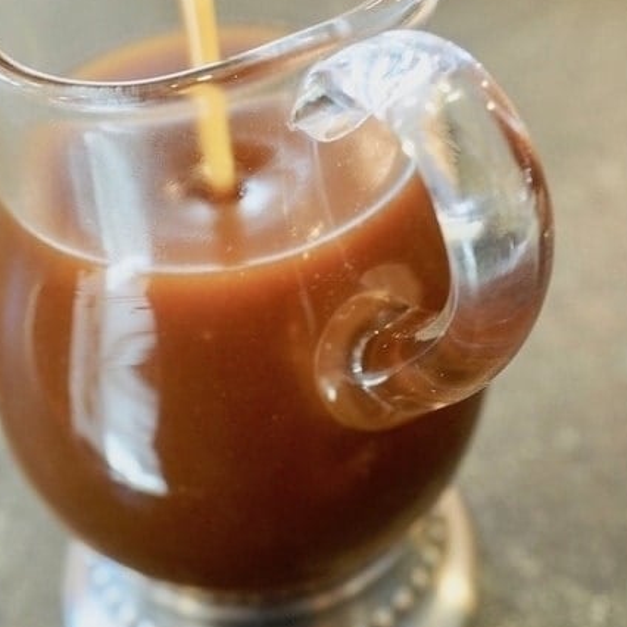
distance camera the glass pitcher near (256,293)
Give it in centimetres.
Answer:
Approximately 30.2 centimetres.
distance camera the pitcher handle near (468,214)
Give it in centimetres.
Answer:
Approximately 27.4 centimetres.
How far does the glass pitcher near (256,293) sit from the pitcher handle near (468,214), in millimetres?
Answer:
Approximately 40 millimetres.
